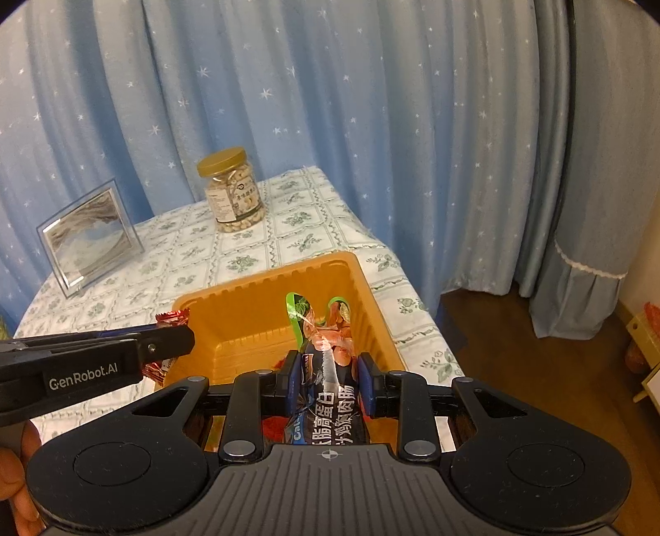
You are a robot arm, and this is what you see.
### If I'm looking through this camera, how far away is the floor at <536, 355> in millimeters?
1043

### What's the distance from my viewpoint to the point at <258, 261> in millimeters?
467

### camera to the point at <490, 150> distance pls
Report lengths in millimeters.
913

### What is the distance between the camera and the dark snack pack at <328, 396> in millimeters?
119

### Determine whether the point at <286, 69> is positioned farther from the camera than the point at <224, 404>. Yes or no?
yes

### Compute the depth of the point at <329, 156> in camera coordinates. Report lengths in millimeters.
824

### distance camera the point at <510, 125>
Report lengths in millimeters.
820

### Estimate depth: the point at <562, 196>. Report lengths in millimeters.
869

